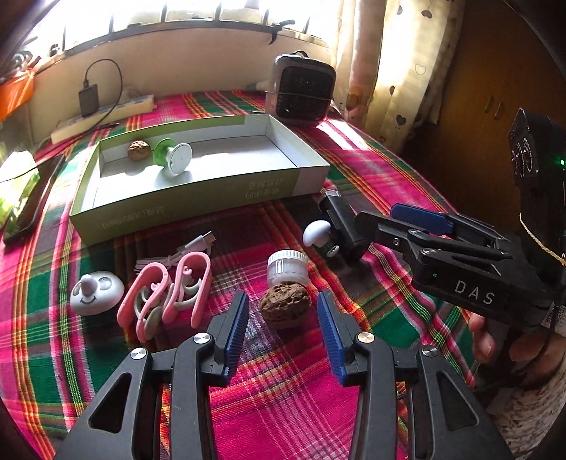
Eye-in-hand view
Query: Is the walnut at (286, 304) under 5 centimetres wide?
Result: yes
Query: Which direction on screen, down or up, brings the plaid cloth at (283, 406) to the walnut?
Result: up
